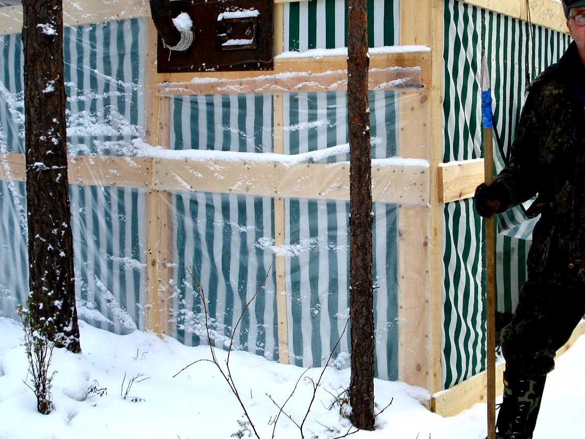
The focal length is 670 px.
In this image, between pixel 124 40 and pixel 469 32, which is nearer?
pixel 469 32

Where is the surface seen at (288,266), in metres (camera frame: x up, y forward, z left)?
(-0.32, 4.62, 0.02)

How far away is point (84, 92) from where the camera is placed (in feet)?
18.3

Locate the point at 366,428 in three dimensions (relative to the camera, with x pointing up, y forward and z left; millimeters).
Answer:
(-1165, 3794, -414)

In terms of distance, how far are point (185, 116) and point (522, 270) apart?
281cm

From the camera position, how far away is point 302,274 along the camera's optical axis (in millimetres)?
4581

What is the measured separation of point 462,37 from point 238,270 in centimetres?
223

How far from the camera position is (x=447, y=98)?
4.11 metres

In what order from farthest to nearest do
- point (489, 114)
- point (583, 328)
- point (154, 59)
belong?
point (583, 328) > point (154, 59) > point (489, 114)

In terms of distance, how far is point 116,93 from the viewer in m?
5.36

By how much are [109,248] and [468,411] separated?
9.89 feet

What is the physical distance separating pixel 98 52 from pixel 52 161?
1228 millimetres

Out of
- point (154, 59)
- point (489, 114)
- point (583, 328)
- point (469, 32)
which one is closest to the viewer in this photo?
point (489, 114)

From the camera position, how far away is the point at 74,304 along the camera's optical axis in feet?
15.5

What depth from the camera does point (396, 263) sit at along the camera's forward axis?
4208 mm

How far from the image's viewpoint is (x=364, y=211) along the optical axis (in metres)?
3.68

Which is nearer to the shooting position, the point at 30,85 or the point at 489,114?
the point at 489,114

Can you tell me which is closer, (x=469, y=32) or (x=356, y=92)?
(x=356, y=92)

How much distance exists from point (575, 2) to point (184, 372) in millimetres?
3357

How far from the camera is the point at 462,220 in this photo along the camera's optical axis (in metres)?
4.33

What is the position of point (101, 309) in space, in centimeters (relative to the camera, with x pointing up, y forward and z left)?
(-71, 556, 152)

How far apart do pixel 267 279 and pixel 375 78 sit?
5.22 feet

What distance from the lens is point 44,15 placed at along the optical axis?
4.51m
